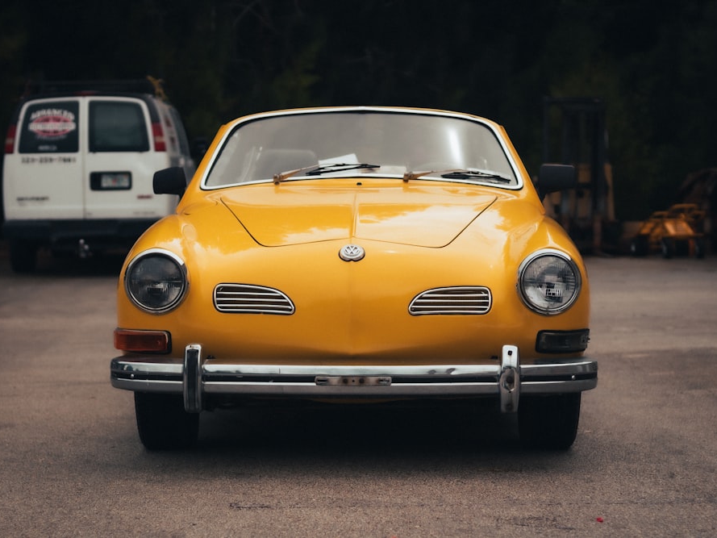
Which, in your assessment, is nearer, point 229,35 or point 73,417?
point 73,417

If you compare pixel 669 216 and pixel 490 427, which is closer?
pixel 490 427

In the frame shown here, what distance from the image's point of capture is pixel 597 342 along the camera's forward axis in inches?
375

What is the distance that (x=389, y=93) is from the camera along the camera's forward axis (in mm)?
28322

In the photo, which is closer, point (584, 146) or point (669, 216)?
point (669, 216)

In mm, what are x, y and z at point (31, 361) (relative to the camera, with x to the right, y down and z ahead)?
(-2121, 602, 8765)

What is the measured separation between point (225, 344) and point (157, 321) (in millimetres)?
298

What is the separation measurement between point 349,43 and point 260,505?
2380 cm

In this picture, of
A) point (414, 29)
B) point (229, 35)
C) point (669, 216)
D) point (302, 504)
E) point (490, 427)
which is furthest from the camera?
point (414, 29)

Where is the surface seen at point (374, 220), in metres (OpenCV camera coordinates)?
(0.07, -0.21, 5.74)

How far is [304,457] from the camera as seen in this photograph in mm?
5720

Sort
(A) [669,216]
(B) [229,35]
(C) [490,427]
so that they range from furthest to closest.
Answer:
(B) [229,35]
(A) [669,216]
(C) [490,427]

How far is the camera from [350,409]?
6.45 metres

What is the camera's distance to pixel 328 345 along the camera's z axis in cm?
528

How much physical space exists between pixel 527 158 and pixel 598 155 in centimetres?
515

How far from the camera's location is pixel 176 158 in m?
15.9

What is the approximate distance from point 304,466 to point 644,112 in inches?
849

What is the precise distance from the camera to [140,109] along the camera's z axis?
1534 centimetres

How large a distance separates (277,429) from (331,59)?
21.6m

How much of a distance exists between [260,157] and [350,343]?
1.91 metres

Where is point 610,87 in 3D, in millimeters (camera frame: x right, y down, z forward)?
(4221, -3045, 22754)

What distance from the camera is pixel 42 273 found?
1614cm

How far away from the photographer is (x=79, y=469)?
218 inches
